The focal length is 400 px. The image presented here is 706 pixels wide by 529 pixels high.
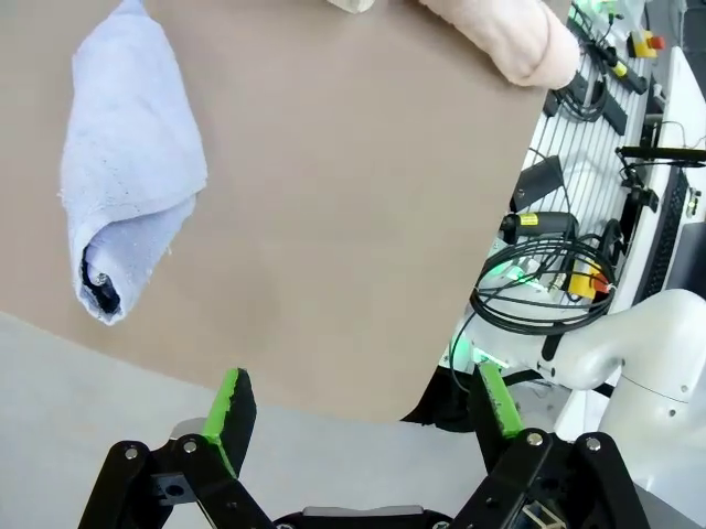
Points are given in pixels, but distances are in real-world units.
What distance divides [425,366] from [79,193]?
1.371 feet

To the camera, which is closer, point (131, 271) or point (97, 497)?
point (97, 497)

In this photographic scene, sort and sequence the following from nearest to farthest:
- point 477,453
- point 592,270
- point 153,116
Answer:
point 153,116 < point 592,270 < point 477,453

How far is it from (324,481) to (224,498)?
176.1 cm

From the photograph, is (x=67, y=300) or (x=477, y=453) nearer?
(x=67, y=300)

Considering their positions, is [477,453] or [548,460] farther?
[477,453]

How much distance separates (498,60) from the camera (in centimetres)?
38.2

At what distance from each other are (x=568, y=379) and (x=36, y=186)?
0.647 meters

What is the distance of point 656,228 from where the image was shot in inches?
31.93

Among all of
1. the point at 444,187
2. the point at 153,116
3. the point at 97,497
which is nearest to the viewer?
the point at 97,497

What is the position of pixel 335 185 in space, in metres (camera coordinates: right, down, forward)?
(-0.014, -0.080, 0.378)

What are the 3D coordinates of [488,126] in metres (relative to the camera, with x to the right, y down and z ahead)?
(0.163, -0.169, 0.435)

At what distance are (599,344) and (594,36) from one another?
702 millimetres

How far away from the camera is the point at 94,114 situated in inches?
7.23

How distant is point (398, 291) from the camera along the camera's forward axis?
434 millimetres

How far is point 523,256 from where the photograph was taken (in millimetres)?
656

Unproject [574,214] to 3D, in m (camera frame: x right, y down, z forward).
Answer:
(0.468, -0.113, 0.743)

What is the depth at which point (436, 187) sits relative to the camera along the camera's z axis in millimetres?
424

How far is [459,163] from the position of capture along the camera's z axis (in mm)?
430

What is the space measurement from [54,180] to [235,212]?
171mm

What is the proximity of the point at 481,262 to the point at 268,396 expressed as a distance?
0.294 meters

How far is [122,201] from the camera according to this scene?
0.166 metres

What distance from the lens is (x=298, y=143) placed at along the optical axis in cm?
35.4
